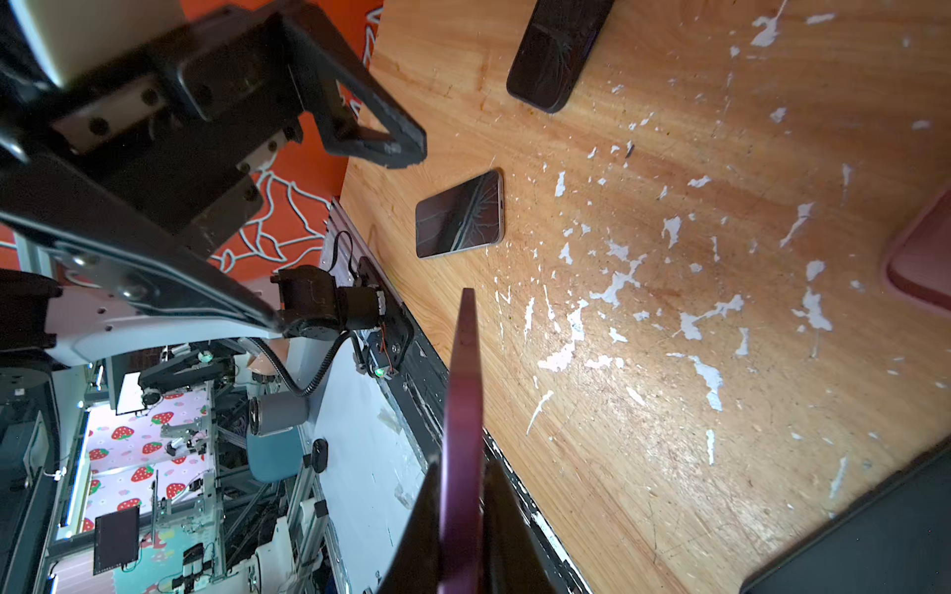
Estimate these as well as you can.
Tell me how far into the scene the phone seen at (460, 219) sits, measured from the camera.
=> ~37.3 centimeters.
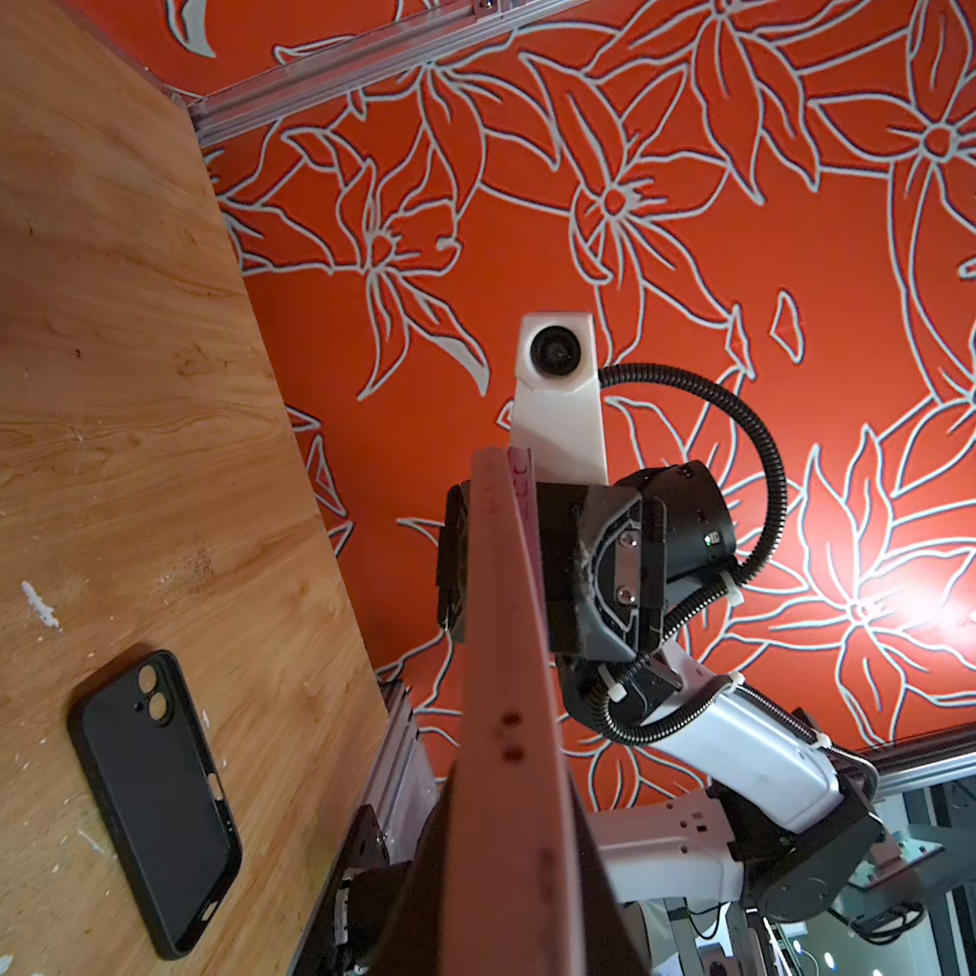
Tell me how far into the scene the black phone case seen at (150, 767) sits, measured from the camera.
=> ~32.3 centimeters.
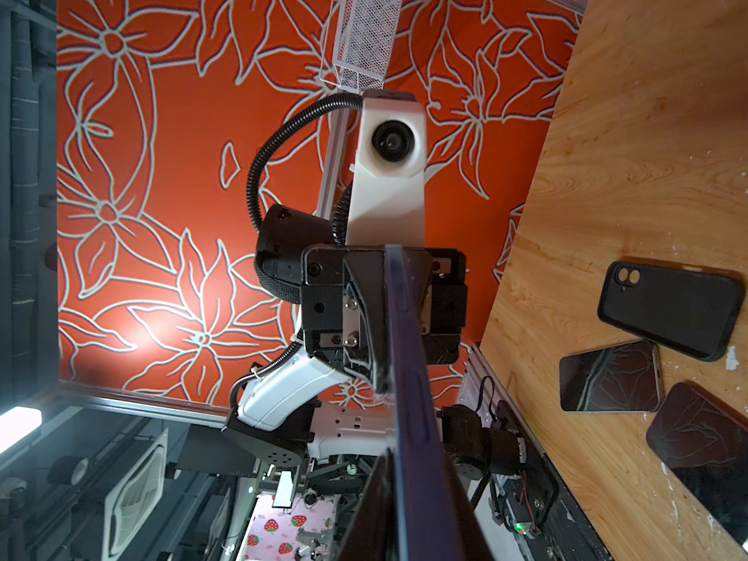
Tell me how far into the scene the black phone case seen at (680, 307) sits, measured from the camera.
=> ~33.0 centimeters.
